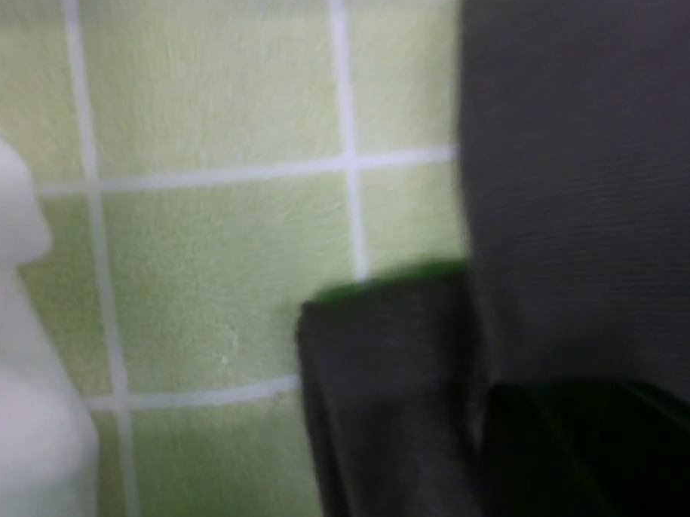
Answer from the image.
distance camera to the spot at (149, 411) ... 11.7 cm
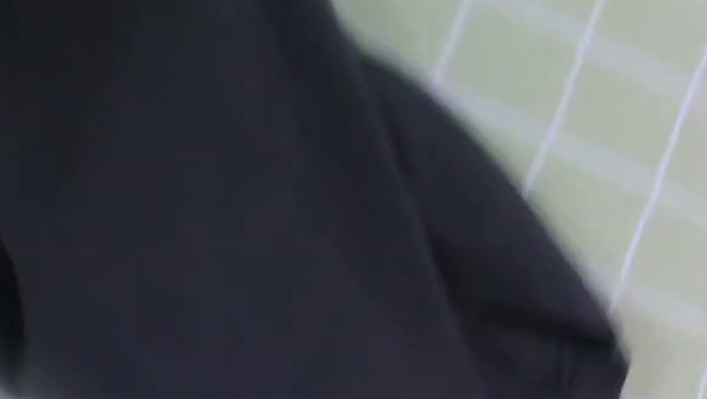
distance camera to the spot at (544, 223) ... 40.1 cm
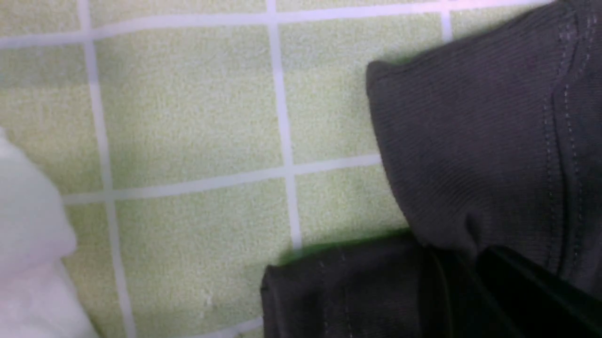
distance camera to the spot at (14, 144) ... 9.8 cm
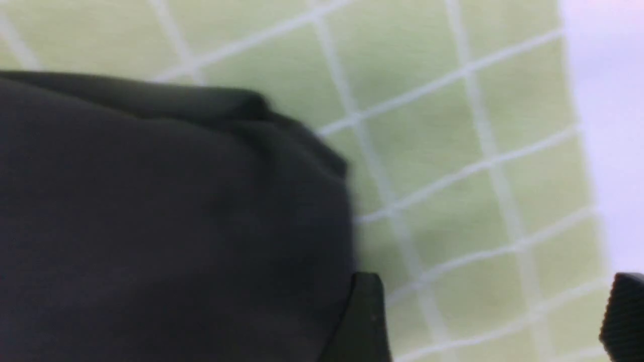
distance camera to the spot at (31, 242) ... 13.7 cm
